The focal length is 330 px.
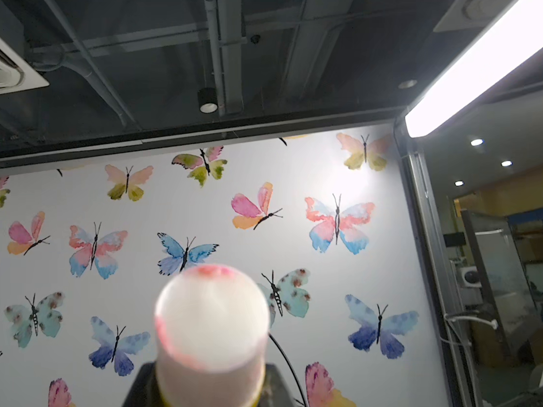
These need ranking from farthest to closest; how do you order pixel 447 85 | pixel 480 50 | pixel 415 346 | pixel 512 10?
pixel 415 346, pixel 447 85, pixel 480 50, pixel 512 10

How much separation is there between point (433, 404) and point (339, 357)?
0.18 m

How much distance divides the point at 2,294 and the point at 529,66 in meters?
1.01

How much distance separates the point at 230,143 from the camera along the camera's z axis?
0.76 m

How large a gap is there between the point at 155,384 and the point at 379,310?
0.73 m

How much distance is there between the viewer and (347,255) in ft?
2.46

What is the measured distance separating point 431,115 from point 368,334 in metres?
0.41

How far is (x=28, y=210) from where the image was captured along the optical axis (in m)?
0.68

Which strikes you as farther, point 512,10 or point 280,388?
point 512,10

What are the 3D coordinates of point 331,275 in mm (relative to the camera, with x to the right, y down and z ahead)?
(115, 140, 739)

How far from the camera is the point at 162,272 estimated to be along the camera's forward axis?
0.69 metres

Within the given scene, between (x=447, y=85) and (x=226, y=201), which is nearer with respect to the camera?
(x=447, y=85)

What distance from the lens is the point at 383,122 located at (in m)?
0.82

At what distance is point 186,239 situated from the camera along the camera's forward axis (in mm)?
711

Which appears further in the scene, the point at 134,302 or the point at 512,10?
the point at 134,302

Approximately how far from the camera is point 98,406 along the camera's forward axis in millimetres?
637

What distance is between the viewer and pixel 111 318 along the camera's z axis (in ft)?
2.18

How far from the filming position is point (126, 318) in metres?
0.67

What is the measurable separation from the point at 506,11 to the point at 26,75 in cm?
228.8

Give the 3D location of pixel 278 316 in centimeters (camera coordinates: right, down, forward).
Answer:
(0.5, 22.1, 71.2)

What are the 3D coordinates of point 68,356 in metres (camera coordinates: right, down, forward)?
(-0.437, 0.310, 0.643)

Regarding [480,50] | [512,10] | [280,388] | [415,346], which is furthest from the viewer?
[415,346]

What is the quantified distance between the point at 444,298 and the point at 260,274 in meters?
0.35
